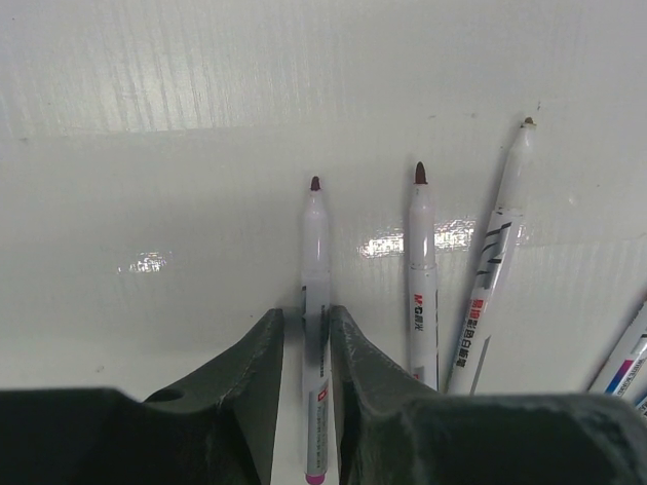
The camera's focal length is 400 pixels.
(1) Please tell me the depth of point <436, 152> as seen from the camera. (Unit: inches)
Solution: About 4.9 inches from the camera.
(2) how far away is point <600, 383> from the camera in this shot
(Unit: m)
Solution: That's 0.161 meters.
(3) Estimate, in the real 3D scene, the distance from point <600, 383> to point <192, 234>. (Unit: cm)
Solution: About 17.1 centimeters apart.
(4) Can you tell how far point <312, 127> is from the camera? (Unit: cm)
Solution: Around 12.1 centimeters.
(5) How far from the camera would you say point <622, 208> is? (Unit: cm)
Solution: Close to 13.4 centimeters.
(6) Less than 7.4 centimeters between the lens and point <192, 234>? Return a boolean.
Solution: False
